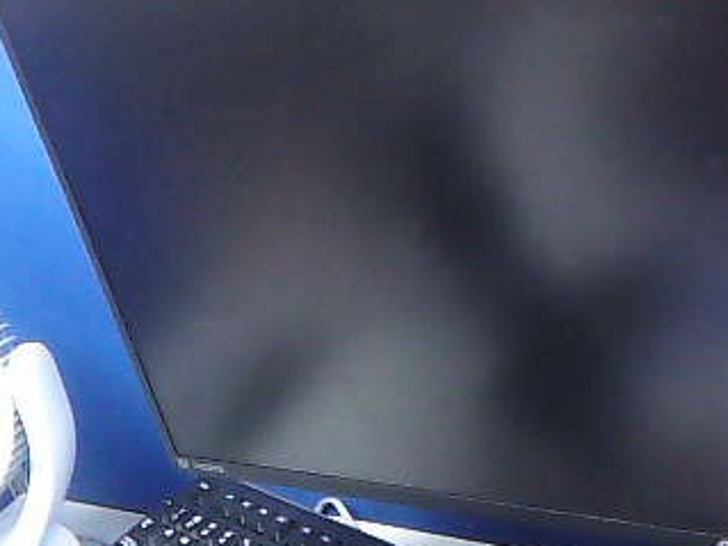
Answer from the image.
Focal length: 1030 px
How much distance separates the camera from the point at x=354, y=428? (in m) 0.497 meters
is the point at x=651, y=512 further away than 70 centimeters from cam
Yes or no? no
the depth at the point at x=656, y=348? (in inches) 15.6 inches
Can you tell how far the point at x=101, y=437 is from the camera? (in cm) 82.5 centimeters
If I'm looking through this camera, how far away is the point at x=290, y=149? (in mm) 425 millimeters
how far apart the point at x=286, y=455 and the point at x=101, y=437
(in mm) 343 millimeters
